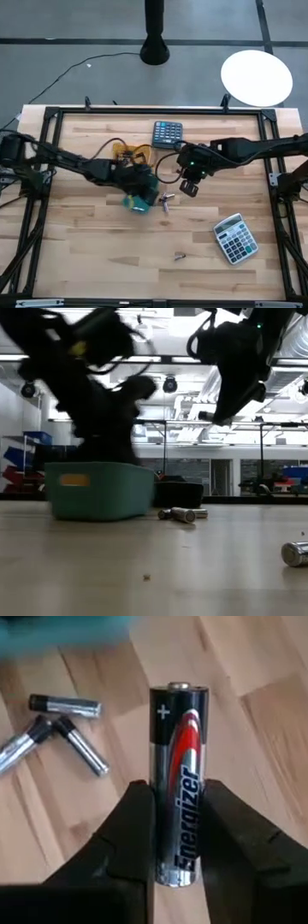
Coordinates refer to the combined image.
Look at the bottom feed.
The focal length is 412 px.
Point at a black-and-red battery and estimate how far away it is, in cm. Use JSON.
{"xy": [179, 800], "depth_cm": 9.4}
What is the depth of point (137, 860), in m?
0.07
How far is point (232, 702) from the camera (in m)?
0.24
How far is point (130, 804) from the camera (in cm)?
9.0
